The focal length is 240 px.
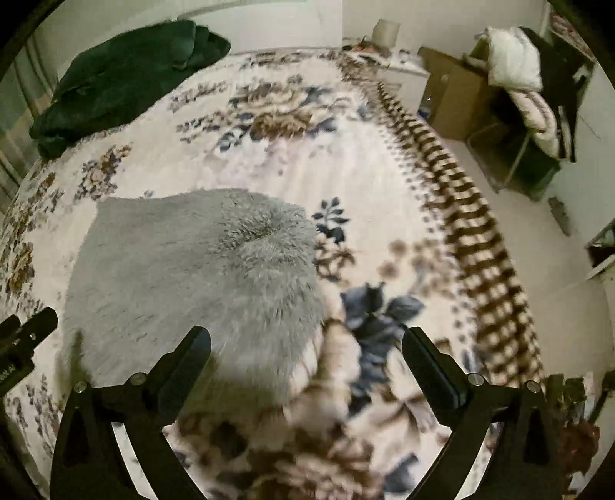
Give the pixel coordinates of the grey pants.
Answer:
(192,277)

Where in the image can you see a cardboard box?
(454, 96)

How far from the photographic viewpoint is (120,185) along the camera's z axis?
0.437 metres

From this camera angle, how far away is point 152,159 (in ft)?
1.555

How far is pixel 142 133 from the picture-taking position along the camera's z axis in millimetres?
538

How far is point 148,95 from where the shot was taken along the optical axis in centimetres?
58.2
